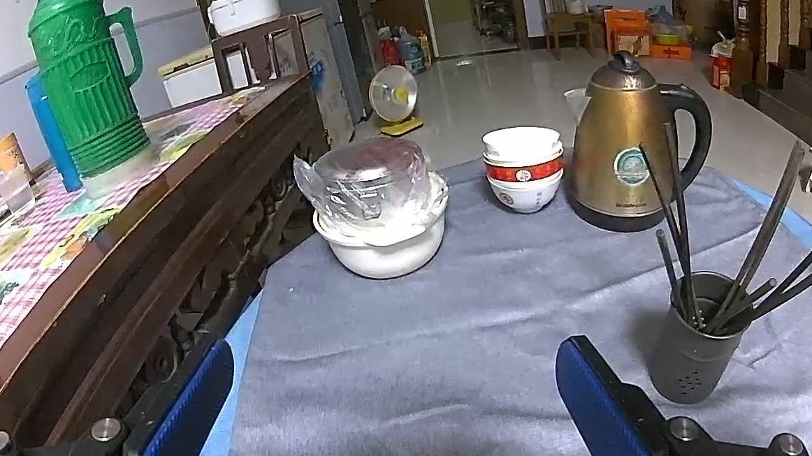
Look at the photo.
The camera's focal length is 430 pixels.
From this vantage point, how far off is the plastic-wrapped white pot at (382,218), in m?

0.504

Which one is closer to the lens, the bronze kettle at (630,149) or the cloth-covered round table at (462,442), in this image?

cloth-covered round table

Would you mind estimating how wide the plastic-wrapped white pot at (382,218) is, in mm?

183

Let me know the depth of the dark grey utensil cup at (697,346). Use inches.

10.6

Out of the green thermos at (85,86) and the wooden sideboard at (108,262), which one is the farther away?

green thermos

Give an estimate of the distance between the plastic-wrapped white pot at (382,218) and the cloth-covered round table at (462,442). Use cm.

26.7

